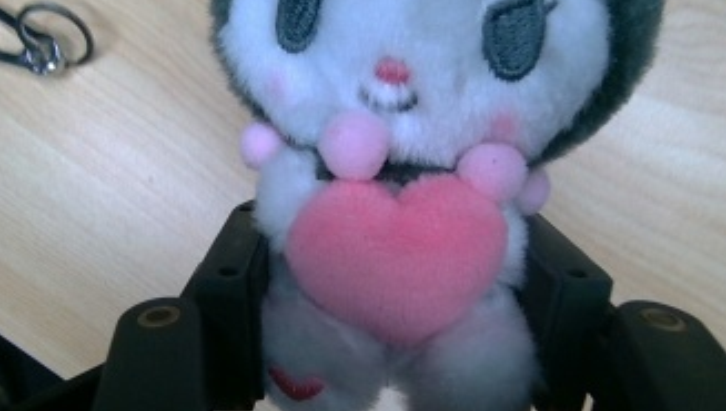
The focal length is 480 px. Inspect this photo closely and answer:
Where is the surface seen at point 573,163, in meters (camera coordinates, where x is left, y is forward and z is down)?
(-0.090, 0.210, -0.018)

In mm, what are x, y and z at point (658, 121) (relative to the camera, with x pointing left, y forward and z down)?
(-124, 209, -35)

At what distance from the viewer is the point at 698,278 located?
21.3cm

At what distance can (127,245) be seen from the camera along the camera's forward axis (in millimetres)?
216

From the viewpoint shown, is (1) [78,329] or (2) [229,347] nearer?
(2) [229,347]

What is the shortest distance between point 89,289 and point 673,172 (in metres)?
0.265

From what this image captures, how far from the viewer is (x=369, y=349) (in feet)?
0.230

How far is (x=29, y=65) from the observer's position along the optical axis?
20.4 centimetres

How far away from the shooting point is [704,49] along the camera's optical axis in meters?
0.206

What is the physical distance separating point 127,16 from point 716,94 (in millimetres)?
253

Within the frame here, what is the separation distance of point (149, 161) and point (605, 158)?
0.199 m

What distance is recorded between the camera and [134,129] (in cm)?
21.3

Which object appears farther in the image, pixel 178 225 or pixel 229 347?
pixel 178 225

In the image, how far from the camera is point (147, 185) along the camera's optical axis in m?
0.214

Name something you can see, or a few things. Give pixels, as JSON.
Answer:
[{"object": "plush toy", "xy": [411, 161]}]

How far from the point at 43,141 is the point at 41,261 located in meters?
0.056

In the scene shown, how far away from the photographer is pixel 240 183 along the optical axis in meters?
0.213

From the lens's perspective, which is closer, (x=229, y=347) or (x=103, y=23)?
(x=229, y=347)
